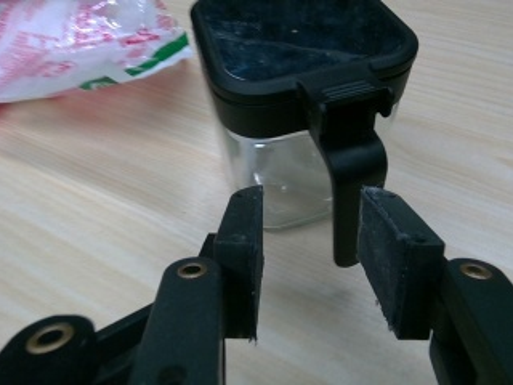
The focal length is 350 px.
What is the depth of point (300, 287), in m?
0.159
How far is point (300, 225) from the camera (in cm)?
17.8
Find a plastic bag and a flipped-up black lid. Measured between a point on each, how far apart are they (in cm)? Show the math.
Plastic bag: pixel (32, 48), depth ≈ 24.3 cm
Flipped-up black lid: pixel (271, 40), depth ≈ 12.0 cm
Difference across the image ≈ 17.8 cm
Depth difference = 24.3 - 12.0 = 12.3 cm
Distance = sqrt(difference across the image^2 + depth difference^2) = sqrt(17.8^2 + 12.3^2) = 21.6 cm
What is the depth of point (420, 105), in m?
0.231
